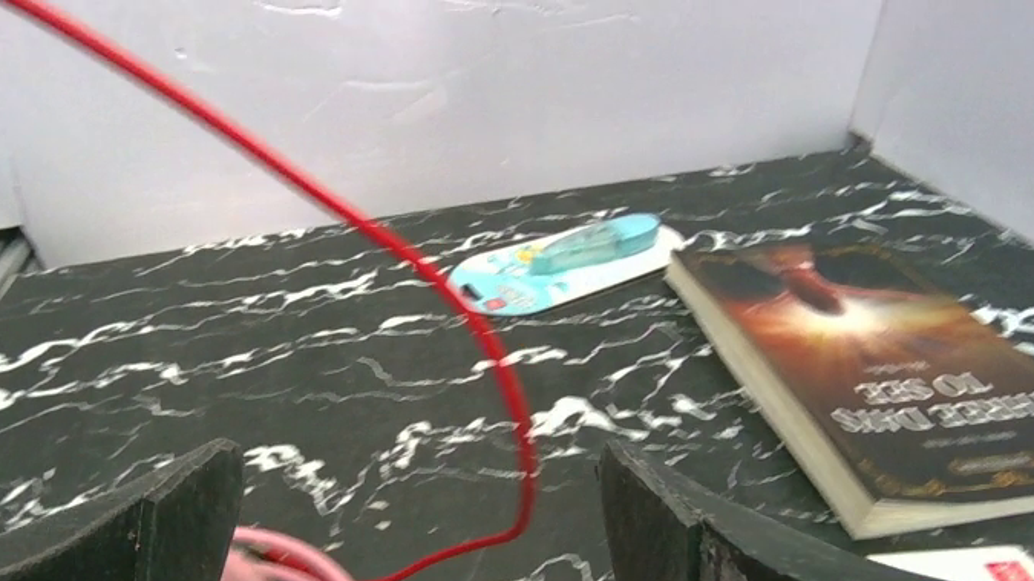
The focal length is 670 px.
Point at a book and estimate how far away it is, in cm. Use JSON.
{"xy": [935, 430], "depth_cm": 30.0}
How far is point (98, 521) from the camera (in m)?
0.092
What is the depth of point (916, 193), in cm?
49.8
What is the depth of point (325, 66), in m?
0.512
